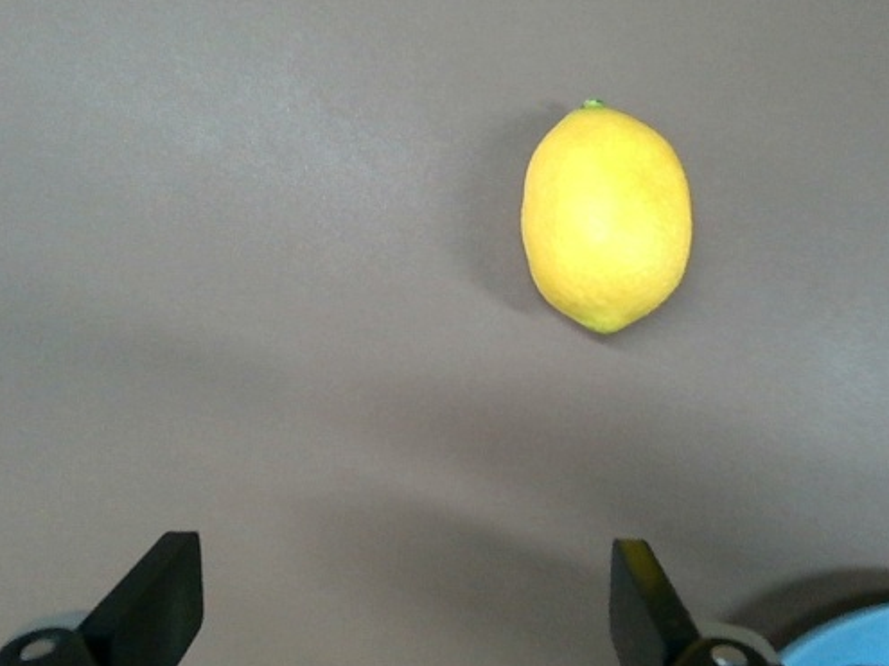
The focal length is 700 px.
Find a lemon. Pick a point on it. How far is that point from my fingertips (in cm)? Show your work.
Where the fingertips would meet: pixel (407, 572), depth ≈ 16.4 cm
Lemon: pixel (607, 212), depth ≈ 24.8 cm
Forward = object depth − fingertip depth = 24.8 − 16.4 = 8.4 cm
Right of the fingertips ≈ 6.6 cm
Down from the fingertips ≈ -9.7 cm
Distance = √(forward² + right² + down²) = √(8.4² + 6.6² + (-9.7)²) = 14.4 cm
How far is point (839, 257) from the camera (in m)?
0.303
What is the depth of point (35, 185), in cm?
30.7
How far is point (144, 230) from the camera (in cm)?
30.6
